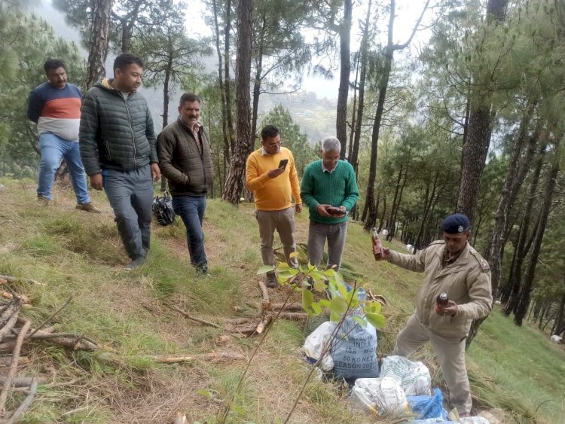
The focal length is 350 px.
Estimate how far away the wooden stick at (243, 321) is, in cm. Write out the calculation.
Edge pixels: (227, 321), (255, 318)
True size ≈ 25.5 cm
Apparent size = √((255 − 227)² + (321 − 318)²) = 28 px
Distance = focal length × true size ÷ apparent size = 350 × 25.5 ÷ 28 = 318.8 cm
